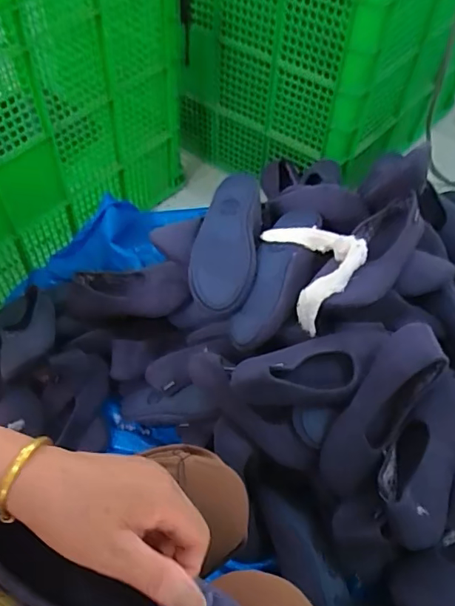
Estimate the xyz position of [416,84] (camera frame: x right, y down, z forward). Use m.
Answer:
(0.424, -0.462, 1.362)

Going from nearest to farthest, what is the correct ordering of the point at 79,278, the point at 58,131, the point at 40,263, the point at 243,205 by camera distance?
the point at 243,205 → the point at 79,278 → the point at 58,131 → the point at 40,263

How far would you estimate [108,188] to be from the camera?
48.01 inches

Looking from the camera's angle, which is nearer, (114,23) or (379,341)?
(379,341)

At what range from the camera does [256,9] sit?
47.86 inches

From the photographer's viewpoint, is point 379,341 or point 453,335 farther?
point 453,335

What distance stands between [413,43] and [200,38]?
45.1 centimetres

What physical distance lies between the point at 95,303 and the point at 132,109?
1.760 feet

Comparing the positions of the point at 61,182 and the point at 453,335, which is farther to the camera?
the point at 61,182

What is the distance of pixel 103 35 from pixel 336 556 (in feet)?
3.36

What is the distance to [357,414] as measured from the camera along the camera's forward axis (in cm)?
68.5

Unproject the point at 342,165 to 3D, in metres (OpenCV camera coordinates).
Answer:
(0.250, -0.278, 1.266)

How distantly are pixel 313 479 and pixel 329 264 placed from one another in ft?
1.05

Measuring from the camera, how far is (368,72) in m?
1.12

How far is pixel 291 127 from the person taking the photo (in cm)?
130.2

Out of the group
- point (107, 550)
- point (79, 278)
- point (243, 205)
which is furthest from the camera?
point (79, 278)

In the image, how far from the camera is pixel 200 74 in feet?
4.42

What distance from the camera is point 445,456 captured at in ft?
2.13

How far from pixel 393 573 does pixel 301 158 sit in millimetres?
968

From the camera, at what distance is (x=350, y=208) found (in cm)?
87.6

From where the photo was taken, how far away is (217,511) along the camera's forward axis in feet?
1.36

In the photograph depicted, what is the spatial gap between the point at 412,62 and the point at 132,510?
50.04 inches

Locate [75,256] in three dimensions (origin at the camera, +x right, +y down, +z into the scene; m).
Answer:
(-0.357, -0.090, 1.177)
